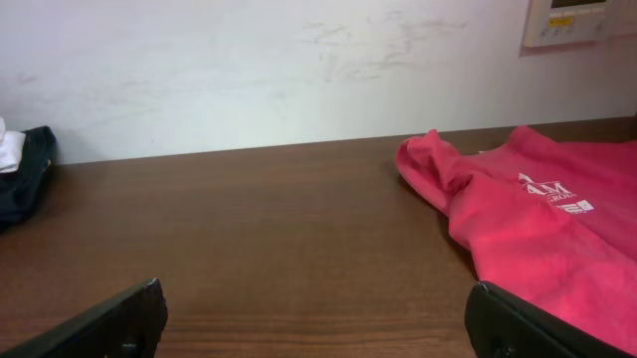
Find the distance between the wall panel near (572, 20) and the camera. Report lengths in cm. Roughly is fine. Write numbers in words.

fifty-three centimetres

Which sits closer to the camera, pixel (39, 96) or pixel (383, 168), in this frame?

pixel (383, 168)

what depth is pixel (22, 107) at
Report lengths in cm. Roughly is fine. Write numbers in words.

sixty-one centimetres

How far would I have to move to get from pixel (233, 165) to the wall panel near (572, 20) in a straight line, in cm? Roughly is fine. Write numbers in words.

sixty-three centimetres

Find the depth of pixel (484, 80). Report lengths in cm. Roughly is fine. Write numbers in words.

fifty-eight centimetres

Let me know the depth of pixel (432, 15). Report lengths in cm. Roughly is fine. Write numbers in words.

fifty-three centimetres

